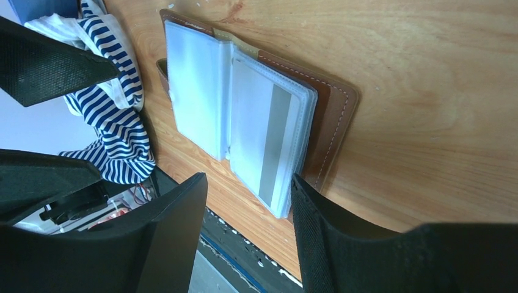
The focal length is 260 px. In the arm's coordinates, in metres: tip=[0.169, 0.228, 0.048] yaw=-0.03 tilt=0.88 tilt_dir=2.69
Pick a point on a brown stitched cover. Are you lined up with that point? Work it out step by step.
Brown stitched cover: at (337, 101)
Going straight down, the gripper lands at: (270, 166)
Offset right in the picture: about 0.031 m
Offset up in the picture: about 0.048 m
Picture right, in the arm's axes = (cos(yaw), sin(yaw)) = (cos(-0.03), sin(-0.03)) = (1.000, -0.030)
Picture up, in the arm's axes = (-sin(yaw), cos(yaw)) = (0.030, 1.000)
Move = offset right * picture right + offset up * picture up = 0.031 * (1.000, -0.030) + 0.048 * (0.030, 1.000) = (0.032, 0.047) m
New position = tip + move = (0.169, 0.228) + (0.032, 0.047) = (0.201, 0.275) m
Length of the move = sqrt(0.032^2 + 0.047^2) = 0.057 m
Lined up (within 0.02 m)? 0.057 >= 0.02, so no
